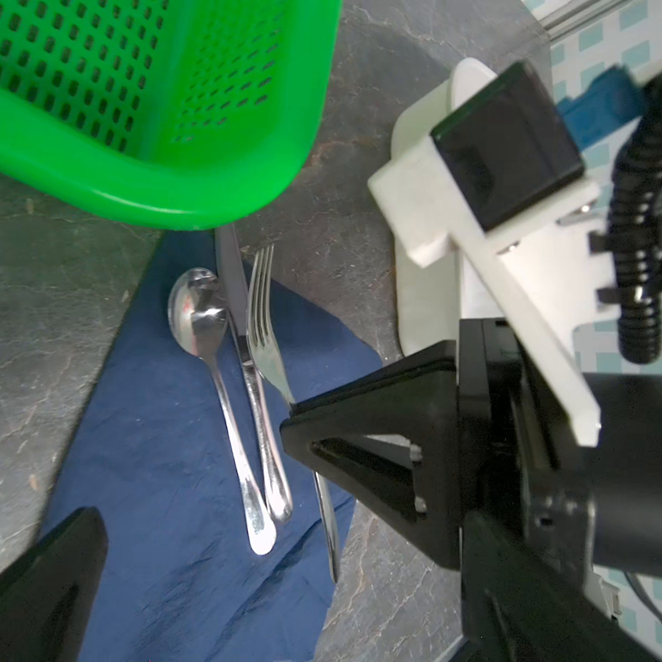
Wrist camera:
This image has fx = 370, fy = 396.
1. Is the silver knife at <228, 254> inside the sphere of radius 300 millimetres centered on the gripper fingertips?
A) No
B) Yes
B)
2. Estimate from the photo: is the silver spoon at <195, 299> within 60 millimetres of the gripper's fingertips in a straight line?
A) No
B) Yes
A)
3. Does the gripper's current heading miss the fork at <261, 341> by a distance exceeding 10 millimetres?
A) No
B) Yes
B)
